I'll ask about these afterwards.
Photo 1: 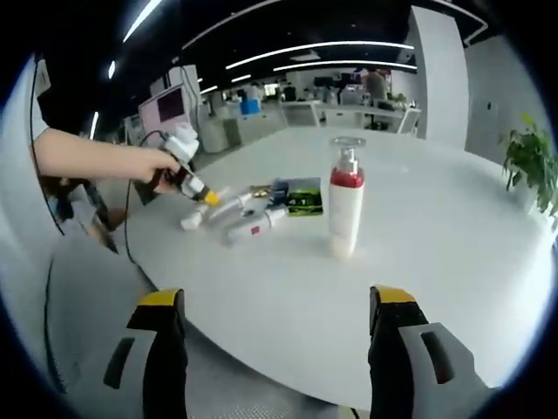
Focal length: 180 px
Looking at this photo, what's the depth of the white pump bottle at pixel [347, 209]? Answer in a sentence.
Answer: It's 20.5 centimetres away.
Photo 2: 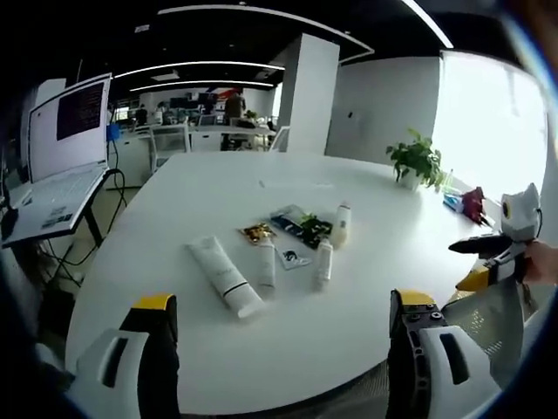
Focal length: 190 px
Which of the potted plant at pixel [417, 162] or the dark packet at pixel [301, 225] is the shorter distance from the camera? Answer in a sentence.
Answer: That would be the dark packet.
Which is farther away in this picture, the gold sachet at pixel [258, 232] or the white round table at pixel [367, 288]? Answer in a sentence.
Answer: The gold sachet is the more distant one.
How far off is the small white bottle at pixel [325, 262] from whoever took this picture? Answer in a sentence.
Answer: It's about 29.8 centimetres away.
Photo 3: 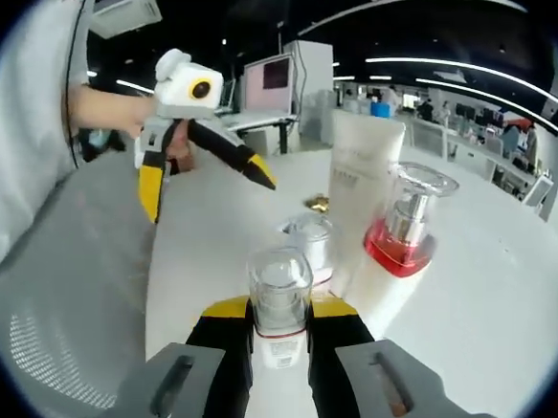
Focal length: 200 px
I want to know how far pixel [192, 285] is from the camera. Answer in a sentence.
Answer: It's 22.6 centimetres away.
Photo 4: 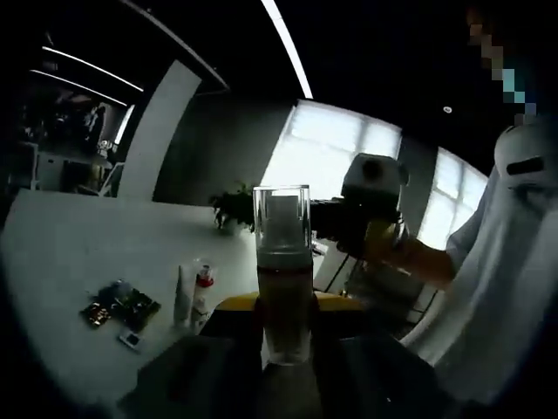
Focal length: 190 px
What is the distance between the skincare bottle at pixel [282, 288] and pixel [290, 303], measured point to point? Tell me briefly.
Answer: Estimated: 1.2 centimetres.
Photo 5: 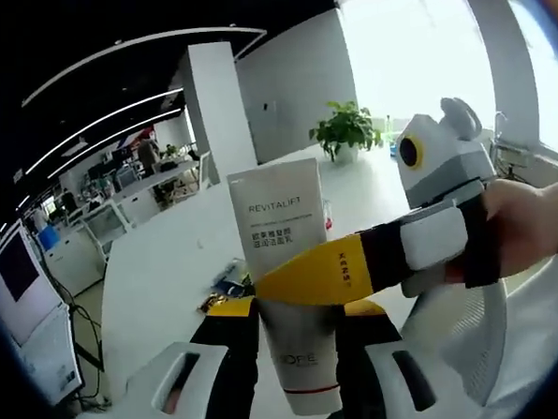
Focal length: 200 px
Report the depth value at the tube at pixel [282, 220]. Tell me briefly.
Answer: Maybe 11.1 centimetres.
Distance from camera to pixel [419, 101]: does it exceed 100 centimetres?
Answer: yes
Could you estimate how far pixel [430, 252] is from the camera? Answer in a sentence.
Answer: Pixel [430, 252] sits about 6.8 centimetres away.
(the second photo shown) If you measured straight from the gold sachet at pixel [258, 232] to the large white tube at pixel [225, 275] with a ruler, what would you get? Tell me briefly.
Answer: approx 15.6 centimetres
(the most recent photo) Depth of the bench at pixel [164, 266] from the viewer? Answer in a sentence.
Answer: It's 55.9 centimetres away.
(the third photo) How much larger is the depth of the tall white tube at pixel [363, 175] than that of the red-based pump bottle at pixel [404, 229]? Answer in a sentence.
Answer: The tall white tube at pixel [363, 175] is 3.3 centimetres farther back.
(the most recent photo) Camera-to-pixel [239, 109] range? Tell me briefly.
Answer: Looks like 283.7 centimetres.
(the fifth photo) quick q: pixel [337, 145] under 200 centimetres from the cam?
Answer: yes
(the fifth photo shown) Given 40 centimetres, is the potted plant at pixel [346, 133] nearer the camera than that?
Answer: no
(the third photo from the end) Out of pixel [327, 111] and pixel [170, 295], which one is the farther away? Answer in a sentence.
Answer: Pixel [327, 111] is the more distant one.
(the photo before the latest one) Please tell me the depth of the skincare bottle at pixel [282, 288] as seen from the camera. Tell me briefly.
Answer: About 9.3 centimetres.
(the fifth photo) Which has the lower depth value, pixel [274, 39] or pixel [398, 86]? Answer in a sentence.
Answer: Pixel [398, 86] is closest.
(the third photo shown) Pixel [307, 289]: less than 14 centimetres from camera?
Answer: yes
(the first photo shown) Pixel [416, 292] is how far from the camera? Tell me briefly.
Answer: Approximately 17.7 centimetres.
